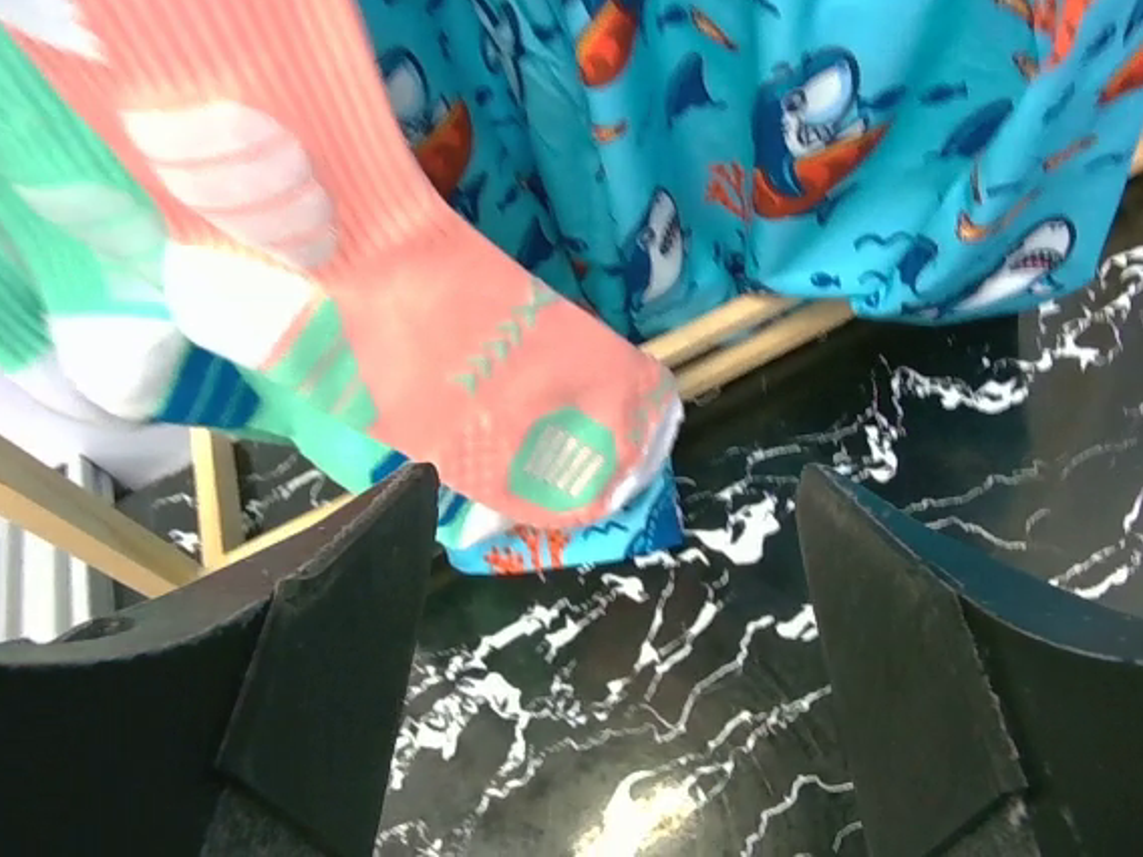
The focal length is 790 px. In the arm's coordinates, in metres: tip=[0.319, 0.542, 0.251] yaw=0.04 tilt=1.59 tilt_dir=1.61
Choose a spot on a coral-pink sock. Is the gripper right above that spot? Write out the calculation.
Coral-pink sock: pixel (375, 236)
Spot straight below the gripper: (737, 795)
Gap right in the picture ~ -0.076 m
Gap up in the picture ~ 0.106 m
Picture right, in the arm's axes = (cos(yaw), sin(yaw)) = (cos(0.04), sin(0.04)) = (0.999, 0.040)
Picture up, in the arm's axes = (-sin(yaw), cos(yaw)) = (-0.040, 0.999)
Move = gap right * picture right + gap up * picture up = -0.076 * (0.999, 0.040) + 0.106 * (-0.040, 0.999) = (-0.080, 0.103) m
New position = tip + move = (0.319, 0.542) + (-0.080, 0.103) = (0.239, 0.645) m
Length of the move = sqrt((-0.080)**2 + 0.103**2) = 0.130 m
Lined up (within 0.02 m)? 0.130 >= 0.02, so no
